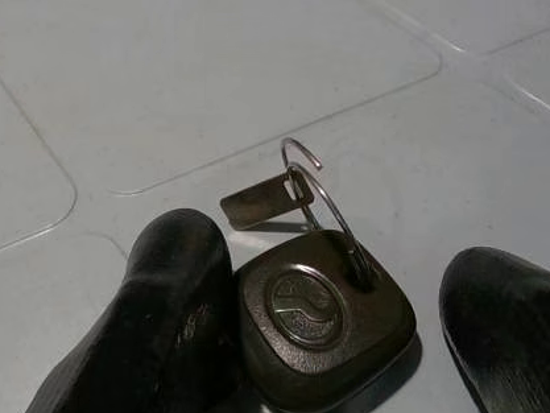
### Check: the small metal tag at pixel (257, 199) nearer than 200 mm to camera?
yes

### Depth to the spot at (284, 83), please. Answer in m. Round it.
Its depth is about 0.16 m.

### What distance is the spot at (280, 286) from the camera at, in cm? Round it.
Its depth is about 10 cm.

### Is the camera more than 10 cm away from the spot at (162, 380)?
no

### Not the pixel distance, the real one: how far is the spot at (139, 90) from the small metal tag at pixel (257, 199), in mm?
approx 58 mm

